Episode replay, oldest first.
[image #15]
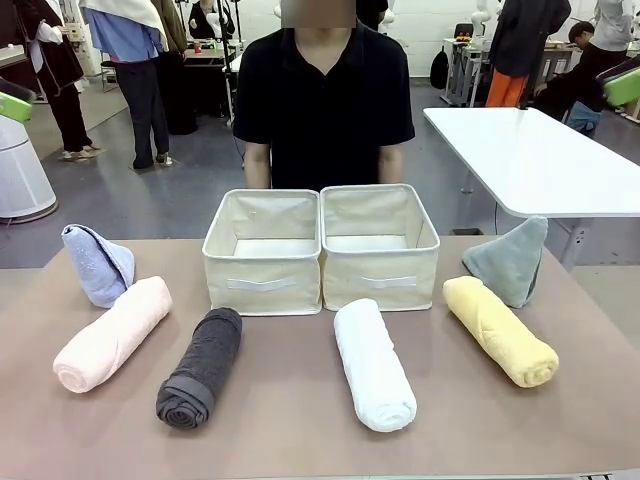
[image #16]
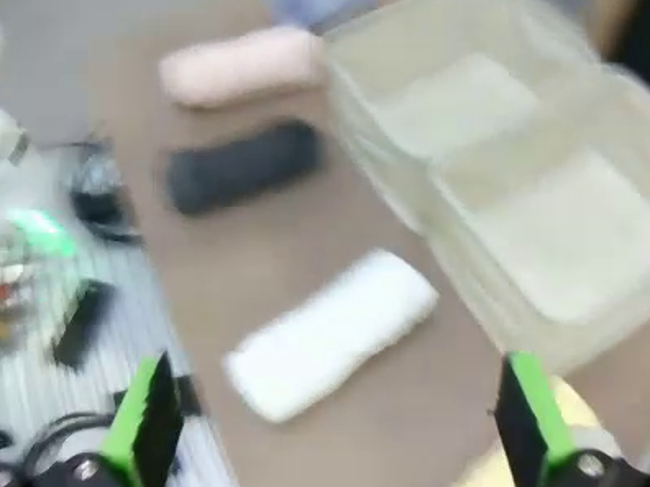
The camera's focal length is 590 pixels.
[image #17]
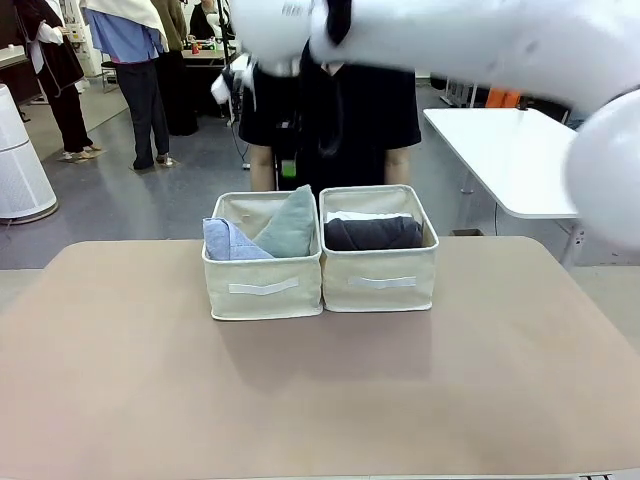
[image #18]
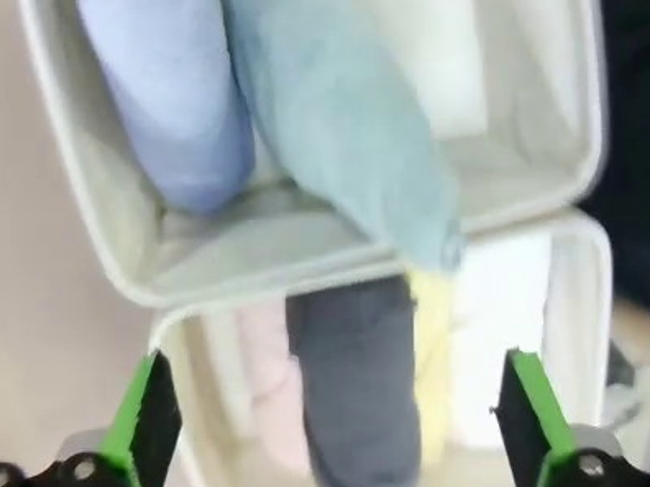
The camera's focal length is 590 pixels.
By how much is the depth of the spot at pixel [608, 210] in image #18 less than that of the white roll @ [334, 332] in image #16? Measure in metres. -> 0.109
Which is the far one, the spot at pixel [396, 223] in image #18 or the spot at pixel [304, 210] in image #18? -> spot at pixel [304, 210] in image #18
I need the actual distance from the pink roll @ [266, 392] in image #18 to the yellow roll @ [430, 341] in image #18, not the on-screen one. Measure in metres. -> 0.124
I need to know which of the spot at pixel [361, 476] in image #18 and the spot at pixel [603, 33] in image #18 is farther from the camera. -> spot at pixel [603, 33] in image #18
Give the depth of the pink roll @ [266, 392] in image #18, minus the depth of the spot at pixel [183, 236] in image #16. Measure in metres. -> -0.331
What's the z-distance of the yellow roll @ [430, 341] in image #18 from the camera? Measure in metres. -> 0.417
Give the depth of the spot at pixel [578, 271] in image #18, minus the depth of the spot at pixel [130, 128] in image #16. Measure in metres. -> -0.507
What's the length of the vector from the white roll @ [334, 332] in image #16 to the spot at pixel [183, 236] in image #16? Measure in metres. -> 0.275
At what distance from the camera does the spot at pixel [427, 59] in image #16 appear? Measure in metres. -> 0.803
